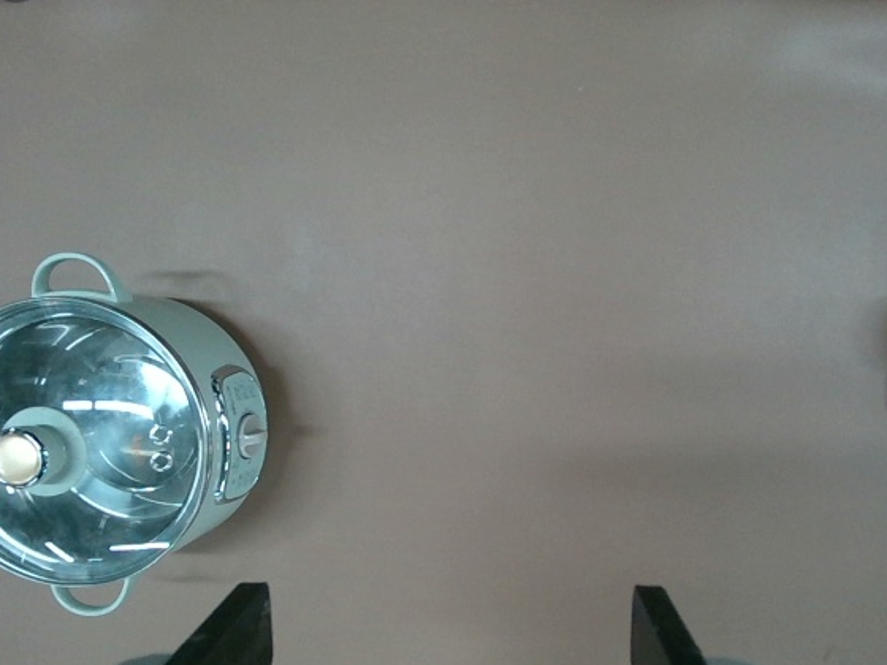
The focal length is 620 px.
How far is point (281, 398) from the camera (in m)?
0.63
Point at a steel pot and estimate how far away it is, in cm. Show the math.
Location: (124, 407)
Opposite edges: (10, 571), (179, 303)
Size in the image = sqrt((179 - 10)^2 + (571 - 303)^2) = 317 px
Actual size ≈ 26.8 cm
Distance from the camera = focal length * actual size / size in the image = 620 * 26.8 / 317 = 52.4 cm
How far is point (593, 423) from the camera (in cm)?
62.1
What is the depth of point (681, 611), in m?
0.64
